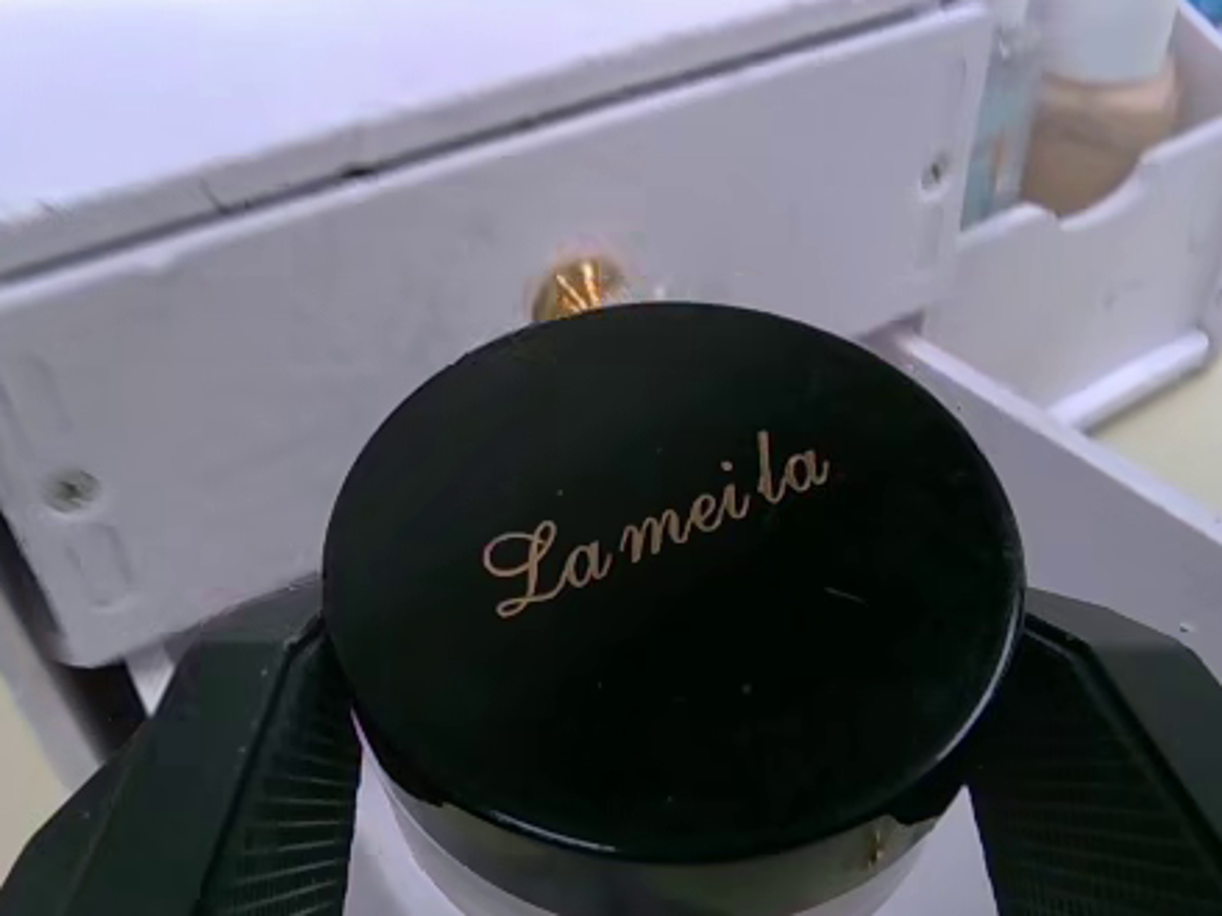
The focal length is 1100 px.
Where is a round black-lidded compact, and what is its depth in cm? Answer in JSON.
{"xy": [672, 569], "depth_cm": 8.2}
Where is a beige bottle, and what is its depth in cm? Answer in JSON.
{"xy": [1109, 96], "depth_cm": 23.3}
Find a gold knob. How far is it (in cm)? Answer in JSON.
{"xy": [591, 282], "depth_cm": 14.4}
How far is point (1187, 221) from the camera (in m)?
0.240
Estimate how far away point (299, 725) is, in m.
0.076
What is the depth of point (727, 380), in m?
0.091
